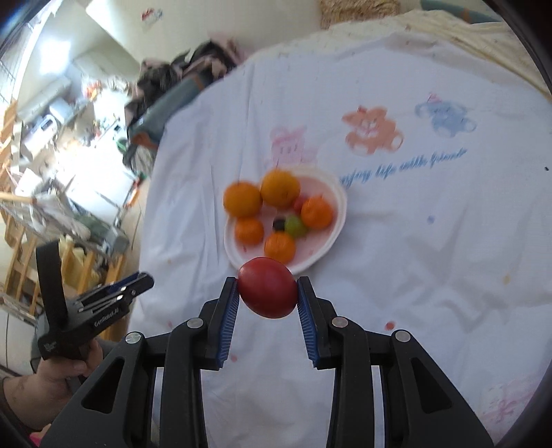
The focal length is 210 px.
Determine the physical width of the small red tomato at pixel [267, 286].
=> 30 mm
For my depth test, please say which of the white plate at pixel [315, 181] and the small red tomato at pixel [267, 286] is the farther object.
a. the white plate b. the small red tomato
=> a
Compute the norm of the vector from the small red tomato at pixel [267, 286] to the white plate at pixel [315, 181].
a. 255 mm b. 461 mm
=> a
